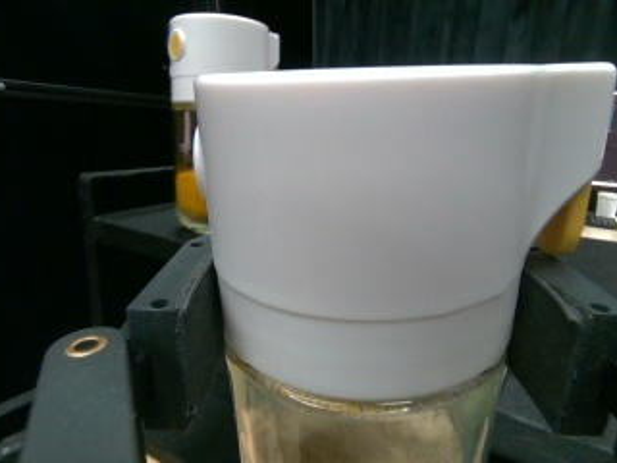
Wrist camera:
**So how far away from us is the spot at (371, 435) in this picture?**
0.068 metres.

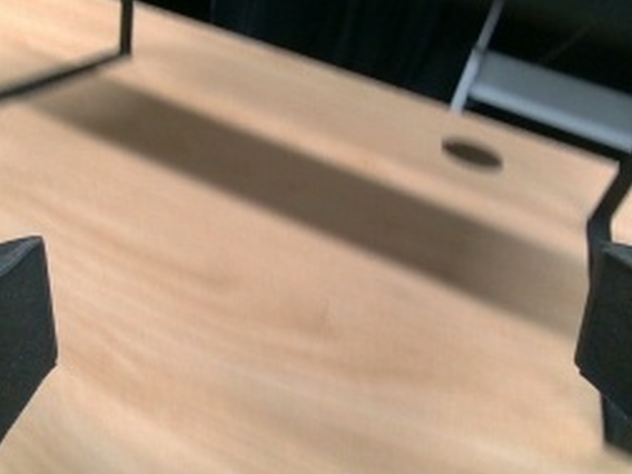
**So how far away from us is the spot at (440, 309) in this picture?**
0.198 metres.

